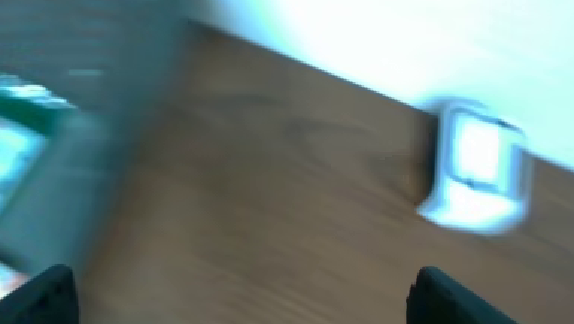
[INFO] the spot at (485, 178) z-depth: 564 mm
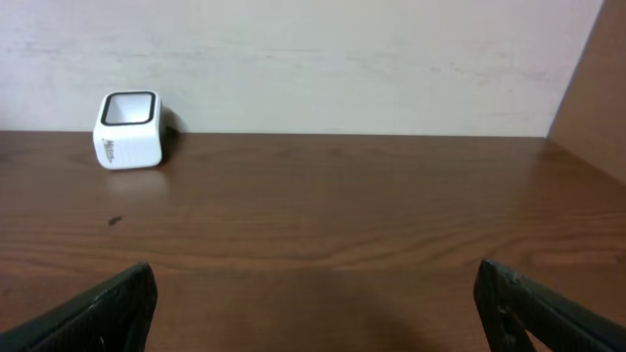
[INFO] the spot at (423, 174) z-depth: 496 mm
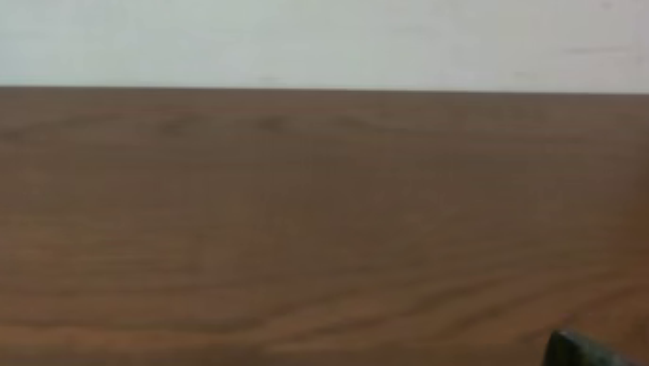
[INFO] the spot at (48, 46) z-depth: 546 mm
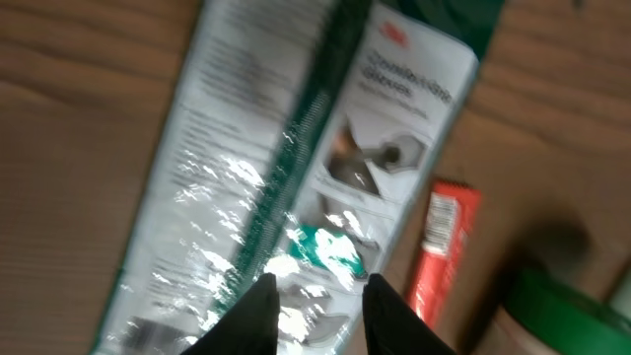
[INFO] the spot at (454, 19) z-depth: 164 mm
